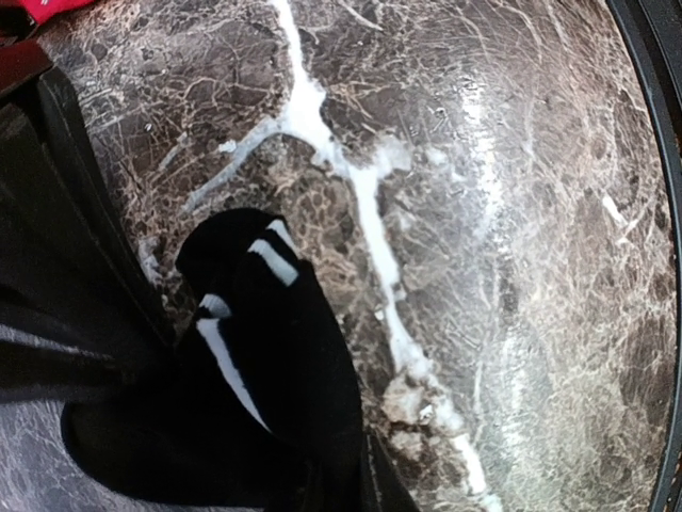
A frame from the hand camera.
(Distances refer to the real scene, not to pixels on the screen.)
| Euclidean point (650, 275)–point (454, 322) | 6.8 cm |
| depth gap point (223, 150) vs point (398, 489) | 3.2 cm |
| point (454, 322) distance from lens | 9.2 cm |
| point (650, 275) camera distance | 8.4 cm |
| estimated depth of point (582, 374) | 8.8 cm |
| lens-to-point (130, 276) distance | 6.2 cm |
